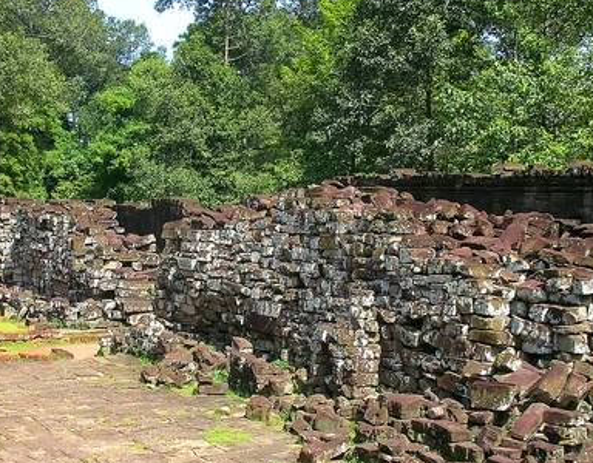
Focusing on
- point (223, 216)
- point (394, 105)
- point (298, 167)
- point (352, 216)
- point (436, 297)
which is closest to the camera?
point (436, 297)

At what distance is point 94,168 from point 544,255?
88.8 feet

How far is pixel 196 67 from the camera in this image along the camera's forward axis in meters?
30.5

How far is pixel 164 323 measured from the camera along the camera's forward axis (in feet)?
46.1

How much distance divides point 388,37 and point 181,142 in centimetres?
1019

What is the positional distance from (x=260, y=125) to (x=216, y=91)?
86.4 inches

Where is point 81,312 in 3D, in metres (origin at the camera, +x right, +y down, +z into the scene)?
(-3.89, 1.46, 15.41)

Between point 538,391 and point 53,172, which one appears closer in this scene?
point 538,391

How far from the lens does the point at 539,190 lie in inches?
452

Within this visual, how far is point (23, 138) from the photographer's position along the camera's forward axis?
1264 inches

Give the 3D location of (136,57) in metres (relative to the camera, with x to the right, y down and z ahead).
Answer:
(-8.95, -9.73, 48.42)

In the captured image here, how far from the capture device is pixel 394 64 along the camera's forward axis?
20.2 meters

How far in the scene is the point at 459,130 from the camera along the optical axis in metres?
16.8

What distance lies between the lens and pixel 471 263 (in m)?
8.85

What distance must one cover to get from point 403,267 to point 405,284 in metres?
0.19

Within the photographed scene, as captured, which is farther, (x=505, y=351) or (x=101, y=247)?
(x=101, y=247)

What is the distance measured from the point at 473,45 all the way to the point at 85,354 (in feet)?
38.7

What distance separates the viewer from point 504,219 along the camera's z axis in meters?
10.6

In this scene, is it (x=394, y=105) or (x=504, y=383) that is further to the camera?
(x=394, y=105)

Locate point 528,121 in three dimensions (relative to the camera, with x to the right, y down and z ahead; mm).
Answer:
(4280, -2033, 16481)

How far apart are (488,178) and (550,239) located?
2984 millimetres

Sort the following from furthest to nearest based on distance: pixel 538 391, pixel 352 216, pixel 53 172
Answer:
pixel 53 172 → pixel 352 216 → pixel 538 391

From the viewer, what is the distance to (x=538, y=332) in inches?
324
